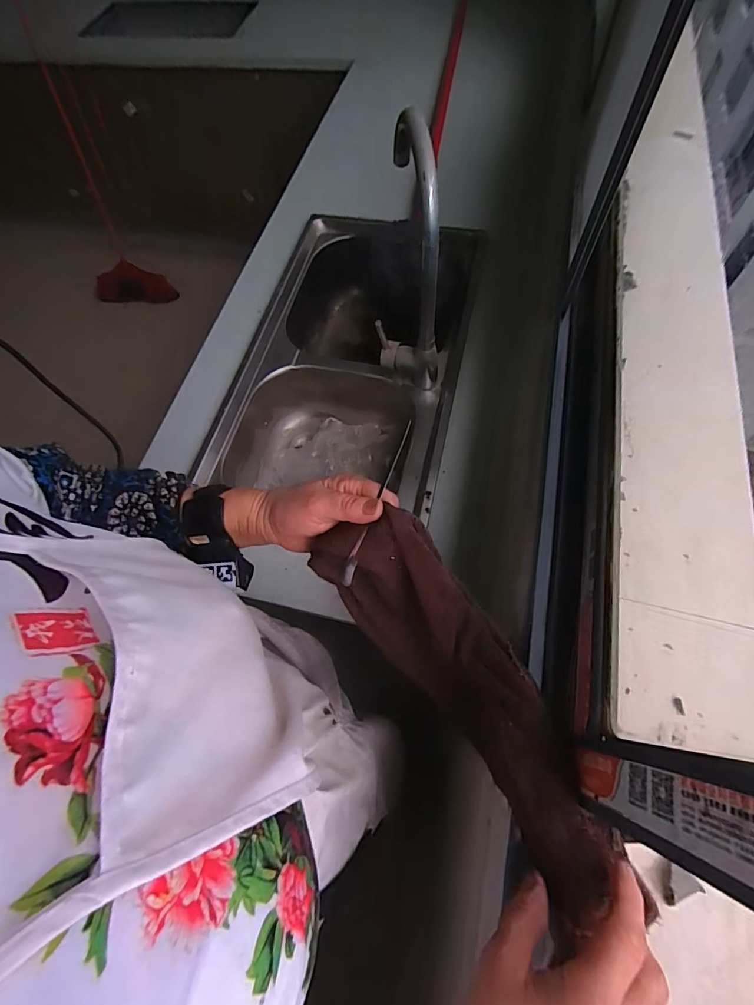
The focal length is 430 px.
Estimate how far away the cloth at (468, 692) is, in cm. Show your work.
Endpoints: (353, 525), (599, 921)
Real size ≈ 38.8 cm
Size in the image = √((599 - 353)² + (921 - 525)²) = 466 px
Distance = focal length × real size / size in the image = 430 × 38.8 / 466 = 35.8 cm
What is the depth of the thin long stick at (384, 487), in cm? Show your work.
Endpoints: (408, 423), (344, 586)
Real size ≈ 14.1 cm
Size in the image = √((408 - 344)² + (586 - 423)²) = 175 px
Distance = focal length × real size / size in the image = 430 × 14.1 / 175 = 34.6 cm
